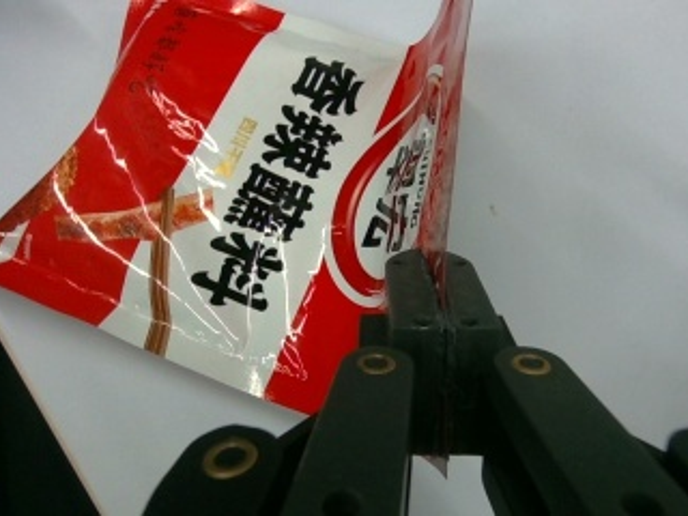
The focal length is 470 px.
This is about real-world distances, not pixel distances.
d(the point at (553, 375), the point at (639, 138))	15.9 centimetres
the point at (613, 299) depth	15.8 centimetres
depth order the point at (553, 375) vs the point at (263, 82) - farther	the point at (263, 82)
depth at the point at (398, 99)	19.1 centimetres
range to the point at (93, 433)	16.0 centimetres
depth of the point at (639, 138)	18.0 centimetres
